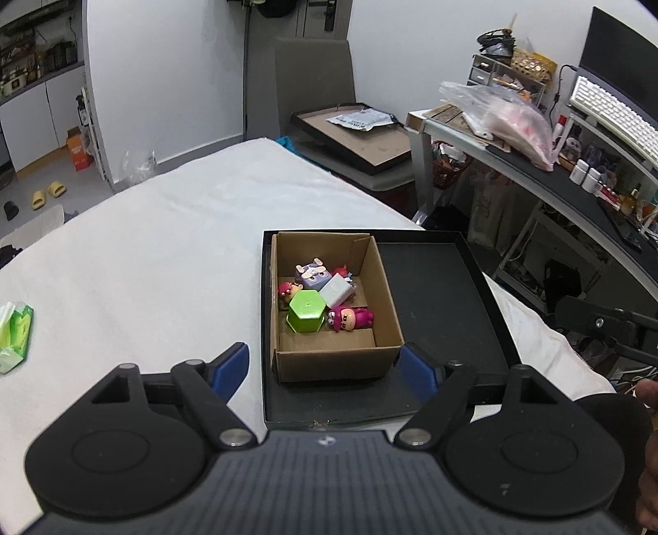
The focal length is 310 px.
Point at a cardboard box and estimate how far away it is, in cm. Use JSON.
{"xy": [362, 353], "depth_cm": 32.6}
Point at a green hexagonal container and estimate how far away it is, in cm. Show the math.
Location: (304, 316)
Opposite edges: (303, 332), (309, 290)
Size in the image = √((309 − 303)² + (332 − 290)²) = 42 px
Real size ≈ 5.8 cm
Depth = focal length × real size / size in the image = 310 × 5.8 / 42 = 42.8 cm
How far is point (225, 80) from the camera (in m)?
1.395
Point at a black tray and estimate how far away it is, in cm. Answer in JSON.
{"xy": [448, 312], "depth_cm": 48.5}
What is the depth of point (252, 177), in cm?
70.1
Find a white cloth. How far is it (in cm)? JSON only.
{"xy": [151, 279], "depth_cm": 46.4}
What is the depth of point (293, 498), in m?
0.042
